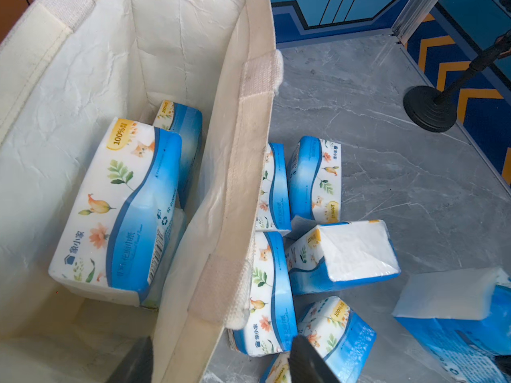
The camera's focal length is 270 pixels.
Query: From the gripper, is the tissues at column 114, row 212 toward the right or left edge of the image?
Result: left
Query: After a forward step of 30 centimeters, would the gripper's fingertips sit short of the tissues at column 114, row 212? Answer yes or no.
Result: no
